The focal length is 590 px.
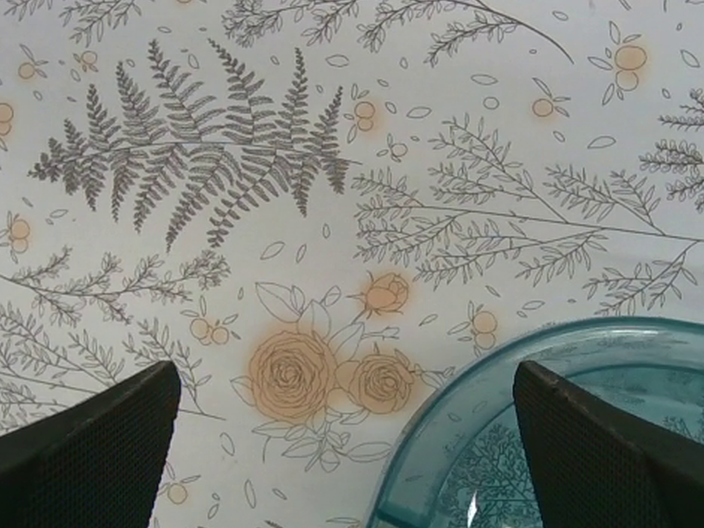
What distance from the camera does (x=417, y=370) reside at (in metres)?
0.256

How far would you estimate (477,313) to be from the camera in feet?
0.836

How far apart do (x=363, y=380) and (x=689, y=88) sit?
0.187 metres

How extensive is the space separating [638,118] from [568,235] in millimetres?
58

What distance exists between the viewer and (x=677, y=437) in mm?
94

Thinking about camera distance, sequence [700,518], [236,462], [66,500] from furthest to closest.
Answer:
[236,462] → [66,500] → [700,518]

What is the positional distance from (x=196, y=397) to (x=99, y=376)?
0.162 feet

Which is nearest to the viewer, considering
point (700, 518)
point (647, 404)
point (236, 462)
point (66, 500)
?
point (700, 518)

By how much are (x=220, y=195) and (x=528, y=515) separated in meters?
0.197

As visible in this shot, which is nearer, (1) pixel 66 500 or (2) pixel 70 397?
(1) pixel 66 500

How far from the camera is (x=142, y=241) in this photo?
0.278 metres

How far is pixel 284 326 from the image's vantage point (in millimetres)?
265

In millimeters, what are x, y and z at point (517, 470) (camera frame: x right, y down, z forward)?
(71, 88, 246)

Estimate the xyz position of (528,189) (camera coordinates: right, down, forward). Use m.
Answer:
(0.077, -0.032, 0.257)

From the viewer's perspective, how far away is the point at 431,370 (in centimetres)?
25.5

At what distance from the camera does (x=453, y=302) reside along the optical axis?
0.257 meters

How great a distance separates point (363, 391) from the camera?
0.846 feet

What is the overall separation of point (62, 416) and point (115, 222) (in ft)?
0.634

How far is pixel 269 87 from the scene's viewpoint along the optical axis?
0.911 ft

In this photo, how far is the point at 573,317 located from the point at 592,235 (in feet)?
0.119

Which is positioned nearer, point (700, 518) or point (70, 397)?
point (700, 518)

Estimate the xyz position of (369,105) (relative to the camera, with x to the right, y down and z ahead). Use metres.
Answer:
(0.008, -0.071, 0.270)

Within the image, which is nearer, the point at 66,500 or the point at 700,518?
the point at 700,518
